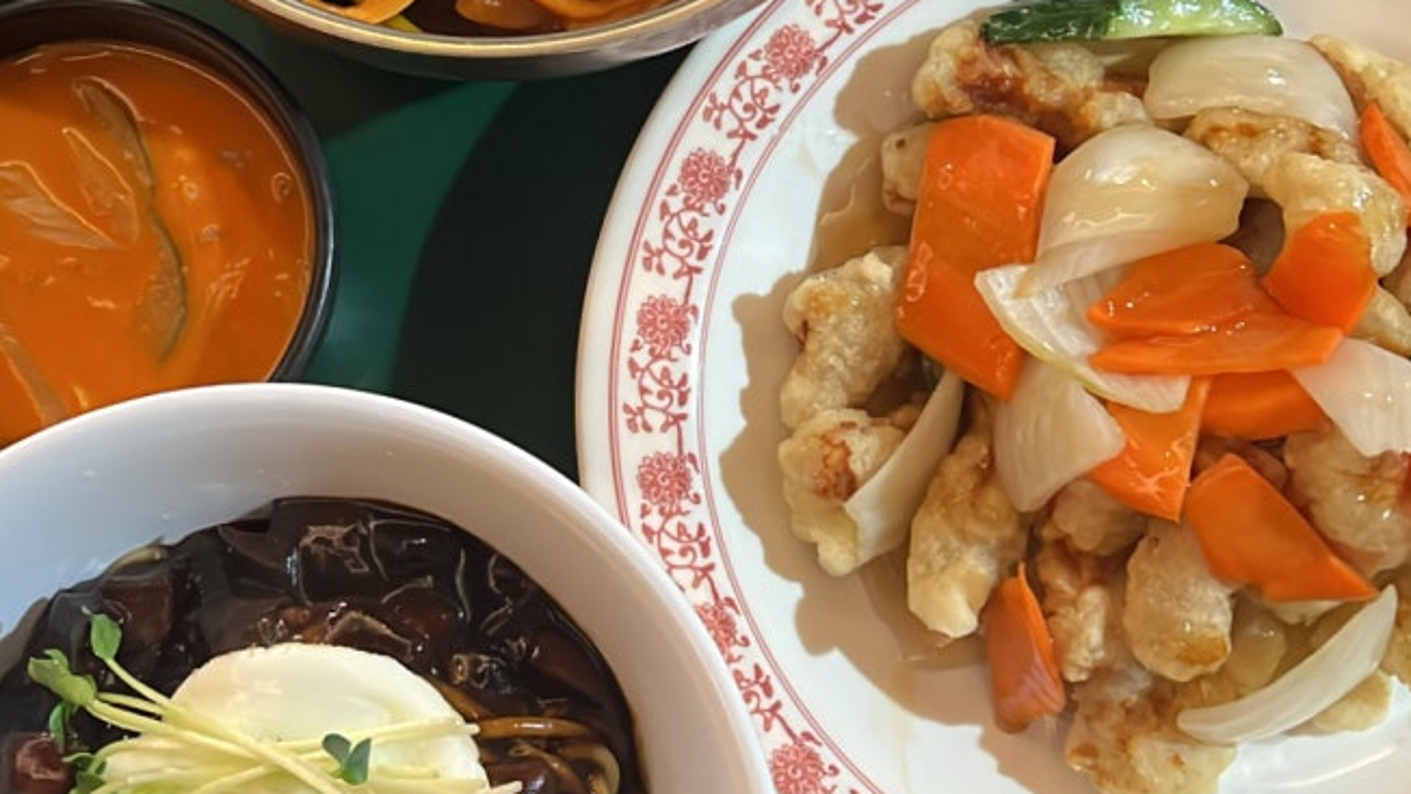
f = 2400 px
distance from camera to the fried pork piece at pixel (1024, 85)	52 centimeters.
